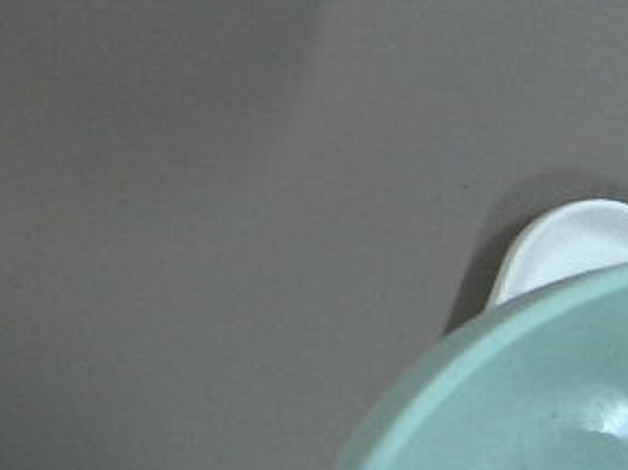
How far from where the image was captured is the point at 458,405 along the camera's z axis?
196 mm

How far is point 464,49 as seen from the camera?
0.346 metres

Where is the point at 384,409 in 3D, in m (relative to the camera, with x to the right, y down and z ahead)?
(0.012, 0.031, 0.185)

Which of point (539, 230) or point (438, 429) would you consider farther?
point (539, 230)

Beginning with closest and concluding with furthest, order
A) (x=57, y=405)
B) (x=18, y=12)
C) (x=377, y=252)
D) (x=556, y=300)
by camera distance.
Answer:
(x=556, y=300) < (x=18, y=12) < (x=57, y=405) < (x=377, y=252)

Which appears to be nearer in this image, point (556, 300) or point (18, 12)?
point (556, 300)

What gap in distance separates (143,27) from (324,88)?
0.063m

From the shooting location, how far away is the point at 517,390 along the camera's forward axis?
200 millimetres

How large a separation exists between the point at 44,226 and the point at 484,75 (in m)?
0.155

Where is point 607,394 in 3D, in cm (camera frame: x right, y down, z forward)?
(5.6, 3.0, 20.5)

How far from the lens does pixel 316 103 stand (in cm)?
33.4

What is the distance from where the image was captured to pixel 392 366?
0.356m

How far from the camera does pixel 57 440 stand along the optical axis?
327 millimetres

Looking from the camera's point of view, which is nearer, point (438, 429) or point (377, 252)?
point (438, 429)

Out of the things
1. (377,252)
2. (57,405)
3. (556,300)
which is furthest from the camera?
(377,252)

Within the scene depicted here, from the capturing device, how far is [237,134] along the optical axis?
0.328 m

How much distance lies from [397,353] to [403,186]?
57mm

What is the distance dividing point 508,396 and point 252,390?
0.156 m

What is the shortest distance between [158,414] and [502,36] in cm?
17.1

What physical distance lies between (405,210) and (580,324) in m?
0.156

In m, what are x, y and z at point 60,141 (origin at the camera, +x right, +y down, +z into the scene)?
(-0.079, -0.029, 0.313)

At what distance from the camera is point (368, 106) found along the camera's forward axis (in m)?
0.339

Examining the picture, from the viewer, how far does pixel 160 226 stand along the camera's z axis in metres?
0.326
